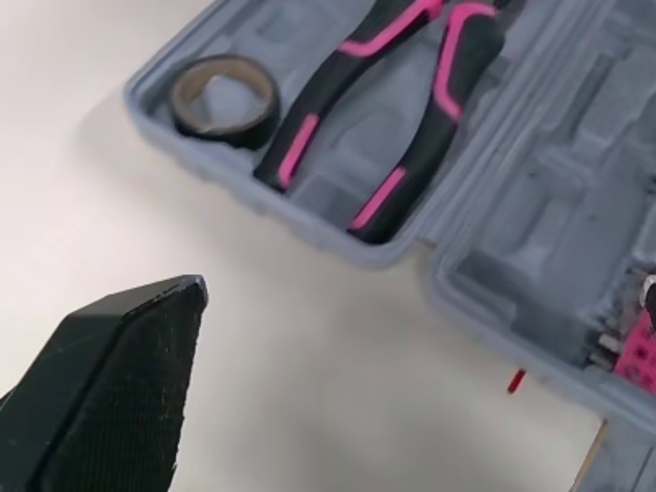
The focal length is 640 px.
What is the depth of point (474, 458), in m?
0.204
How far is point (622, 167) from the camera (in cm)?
25.9
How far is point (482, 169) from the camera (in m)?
0.236
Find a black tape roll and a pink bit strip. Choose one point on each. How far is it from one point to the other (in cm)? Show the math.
Black tape roll: pixel (252, 134), depth ≈ 23.9 cm
Pink bit strip: pixel (428, 2), depth ≈ 23.7 cm
Gap across the image ≈ 8.2 cm
Depth gap = 23.9 - 23.7 = 0.2 cm
Distance = sqrt(gap across the image^2 + depth gap^2) = sqrt(8.2^2 + 0.2^2) = 8.2 cm
